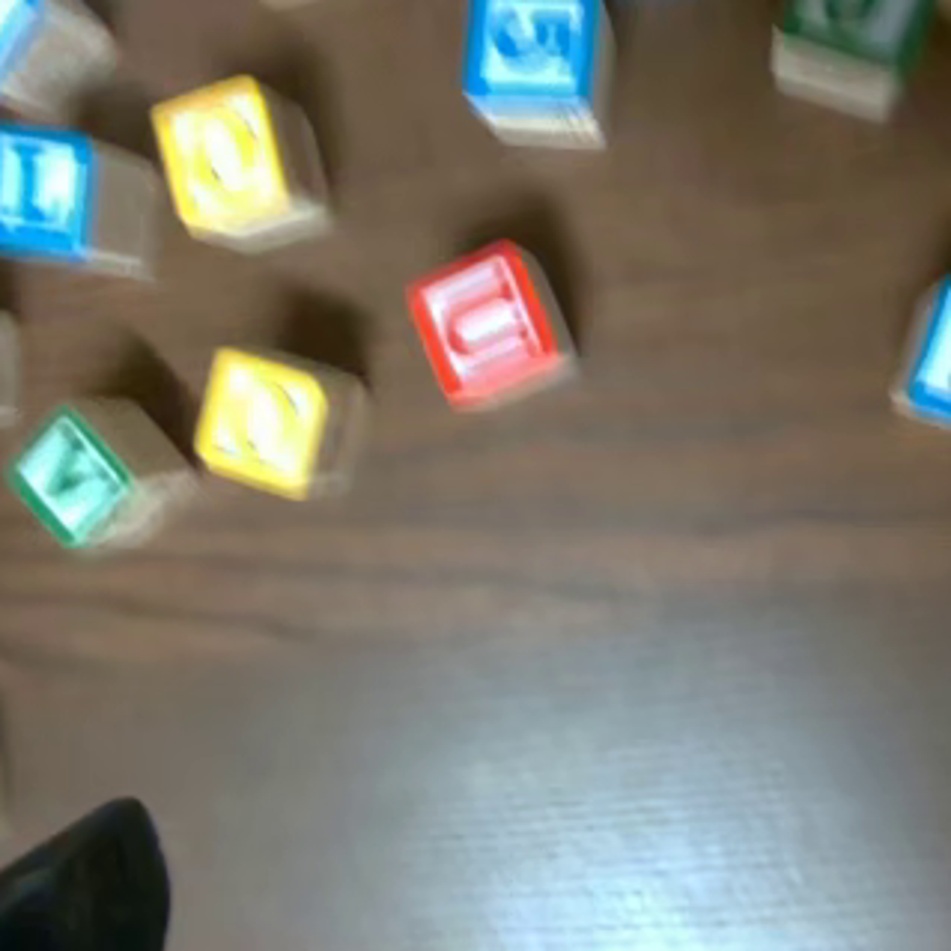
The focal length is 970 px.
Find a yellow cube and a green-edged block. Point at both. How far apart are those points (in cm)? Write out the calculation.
Yellow cube: pixel (231, 129), depth ≈ 24.0 cm
Green-edged block: pixel (73, 481), depth ≈ 25.9 cm
Offset across the image ≈ 10.0 cm
Depth offset = 25.9 - 24.0 = 1.9 cm
Straight-line distance = sqrt(offset across the image^2 + depth offset^2) = sqrt(10.0^2 + 1.9^2) = 10.2 cm
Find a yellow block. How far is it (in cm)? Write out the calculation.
Pixel: (266, 403)
Edges: (245, 482), (279, 364)
Apparent span = sqrt((279 - 245)^2 + (482 - 364)^2) = 123 px
True span ≈ 3.2 cm
Distance = focal length * true span / apparent span = 970 * 3.2 / 123 = 25.2 cm
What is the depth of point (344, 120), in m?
0.266
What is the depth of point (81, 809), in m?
0.305
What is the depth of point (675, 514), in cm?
26.3
